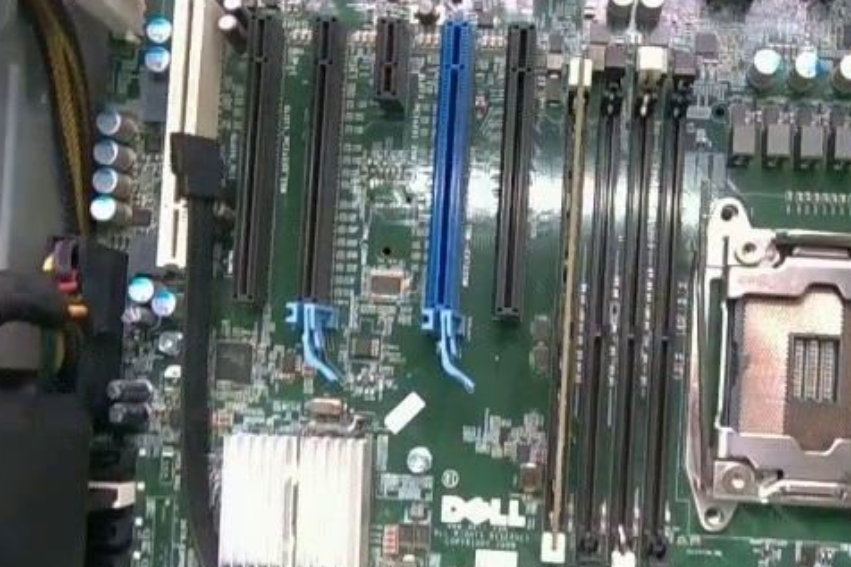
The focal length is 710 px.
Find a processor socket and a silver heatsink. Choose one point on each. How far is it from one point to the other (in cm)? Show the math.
Processor socket: pixel (821, 371), depth ~ 21.6 cm
Silver heatsink: pixel (292, 503), depth ~ 21.3 cm
Gap in the image plane ~ 16.7 cm
Depth gap = 21.6 - 21.3 = 0.3 cm
Straight-line distance = sqrt(gap in the image plane**2 + depth gap**2) = sqrt(16.7**2 + 0.3**2) = 16.7 cm
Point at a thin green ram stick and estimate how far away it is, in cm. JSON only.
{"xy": [569, 308], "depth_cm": 21.5}
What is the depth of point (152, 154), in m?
0.225
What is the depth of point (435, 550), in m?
0.221
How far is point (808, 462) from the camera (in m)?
0.213
